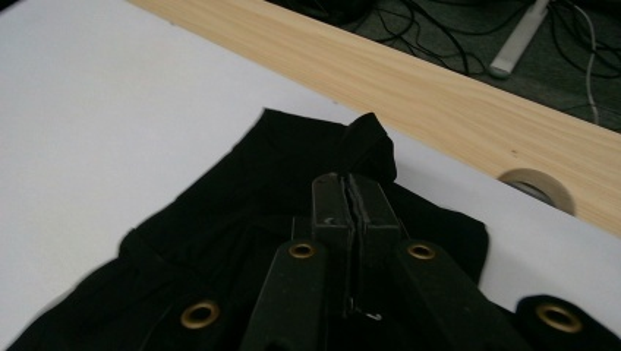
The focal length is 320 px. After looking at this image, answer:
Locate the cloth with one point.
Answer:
(369,146)

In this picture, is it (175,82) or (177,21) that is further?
(177,21)

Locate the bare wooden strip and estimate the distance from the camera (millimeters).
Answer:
[440, 88], 269 millimeters

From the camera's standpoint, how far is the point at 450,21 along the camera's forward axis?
4.269ft

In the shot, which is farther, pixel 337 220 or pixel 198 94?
pixel 198 94

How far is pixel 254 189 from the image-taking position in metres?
0.211

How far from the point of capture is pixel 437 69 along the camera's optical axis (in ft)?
0.917

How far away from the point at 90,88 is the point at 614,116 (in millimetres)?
1353

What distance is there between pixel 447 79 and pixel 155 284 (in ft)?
0.883

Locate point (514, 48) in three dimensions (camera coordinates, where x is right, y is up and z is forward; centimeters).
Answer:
(73.8, 45.7, 113.9)

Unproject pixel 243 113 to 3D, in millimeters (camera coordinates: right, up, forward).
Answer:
(-52, 49, 249)

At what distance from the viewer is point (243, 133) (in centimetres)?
23.9

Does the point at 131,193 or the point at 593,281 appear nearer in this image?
the point at 593,281

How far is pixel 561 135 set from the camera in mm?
234

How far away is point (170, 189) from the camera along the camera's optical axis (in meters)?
0.221

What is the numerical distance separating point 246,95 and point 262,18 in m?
0.136

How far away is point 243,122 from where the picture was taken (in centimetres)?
24.5

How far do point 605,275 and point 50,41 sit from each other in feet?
1.628

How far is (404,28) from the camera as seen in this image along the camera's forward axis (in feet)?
4.293
